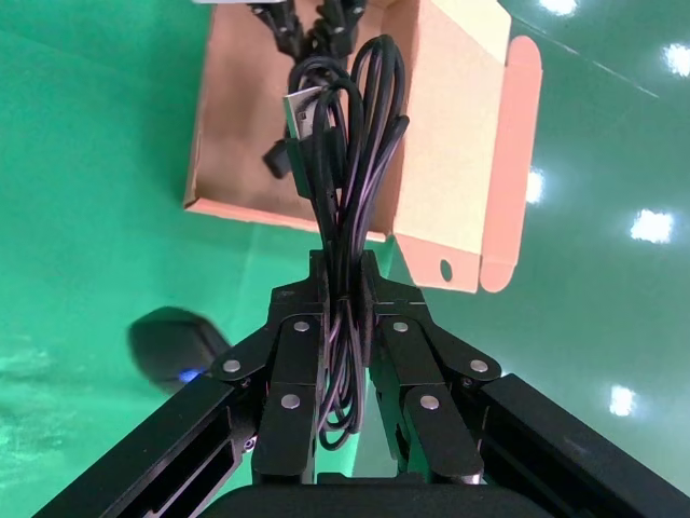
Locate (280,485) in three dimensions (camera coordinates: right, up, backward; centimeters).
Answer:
(-0.9, -3.2, -6.6)

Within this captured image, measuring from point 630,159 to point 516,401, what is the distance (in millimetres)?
725

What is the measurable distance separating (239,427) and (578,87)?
2.221ft

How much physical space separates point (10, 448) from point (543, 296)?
590 millimetres

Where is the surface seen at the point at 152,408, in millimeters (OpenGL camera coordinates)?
(-166, -128, -392)

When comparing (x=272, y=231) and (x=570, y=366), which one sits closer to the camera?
(x=272, y=231)

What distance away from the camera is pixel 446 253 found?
521 millimetres

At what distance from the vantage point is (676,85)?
0.738 meters

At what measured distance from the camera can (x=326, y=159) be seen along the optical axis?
5.53 inches

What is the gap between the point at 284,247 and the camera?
17.27 inches

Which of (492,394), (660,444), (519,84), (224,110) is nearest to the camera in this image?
(492,394)

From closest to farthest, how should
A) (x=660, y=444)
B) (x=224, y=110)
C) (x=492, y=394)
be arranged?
(x=492, y=394), (x=224, y=110), (x=660, y=444)

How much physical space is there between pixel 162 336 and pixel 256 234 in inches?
4.75

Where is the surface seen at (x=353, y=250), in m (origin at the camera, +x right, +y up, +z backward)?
(0.002, 0.002, -0.142)

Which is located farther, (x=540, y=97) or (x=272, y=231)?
(x=540, y=97)

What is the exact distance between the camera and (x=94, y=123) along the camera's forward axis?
36.0cm

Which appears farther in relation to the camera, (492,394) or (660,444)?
(660,444)

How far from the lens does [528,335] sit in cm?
60.8

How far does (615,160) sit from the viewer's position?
0.675 m

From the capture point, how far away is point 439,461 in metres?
0.076

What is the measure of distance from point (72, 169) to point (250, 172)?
0.144m

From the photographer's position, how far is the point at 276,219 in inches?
15.64

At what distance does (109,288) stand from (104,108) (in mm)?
145
